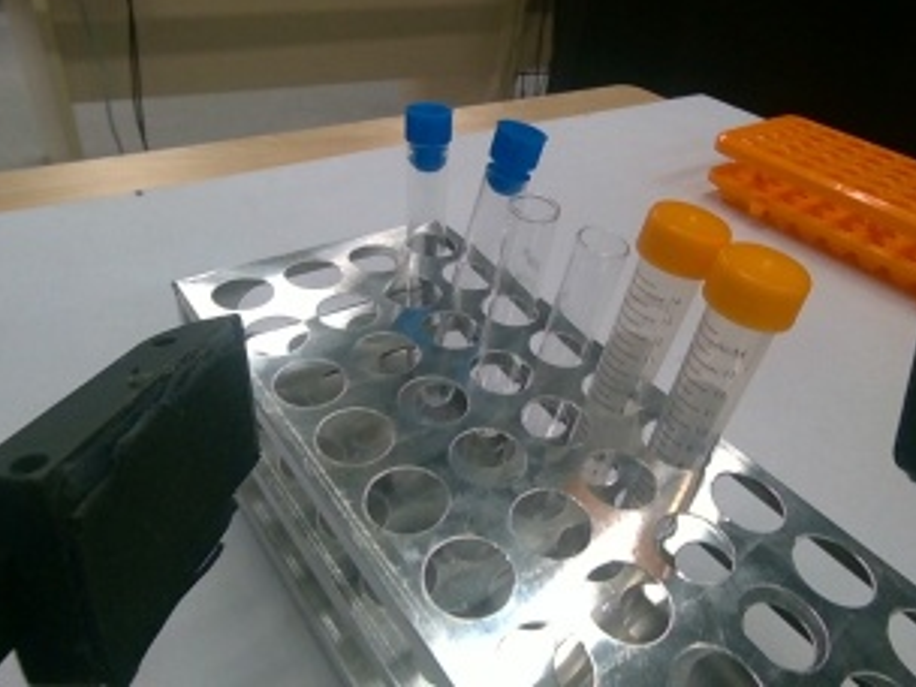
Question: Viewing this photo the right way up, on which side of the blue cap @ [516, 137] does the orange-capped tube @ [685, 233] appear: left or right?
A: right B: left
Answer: A: right

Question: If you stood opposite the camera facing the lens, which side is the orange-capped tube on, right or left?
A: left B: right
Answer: A: left

